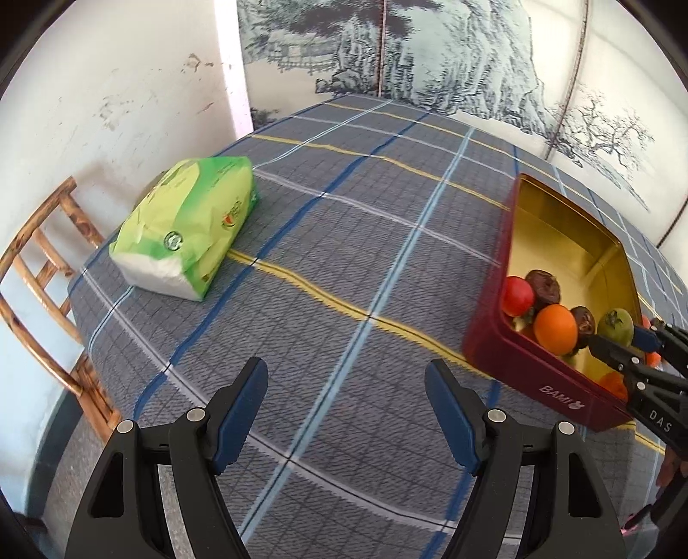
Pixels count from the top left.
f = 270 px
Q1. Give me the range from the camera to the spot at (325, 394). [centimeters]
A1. 15.1 cm

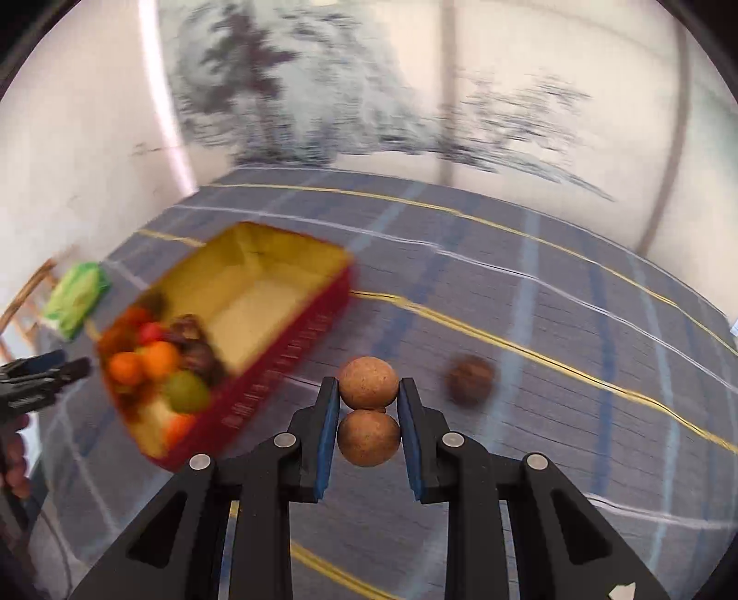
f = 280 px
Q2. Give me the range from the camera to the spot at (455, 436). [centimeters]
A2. 7.7 cm

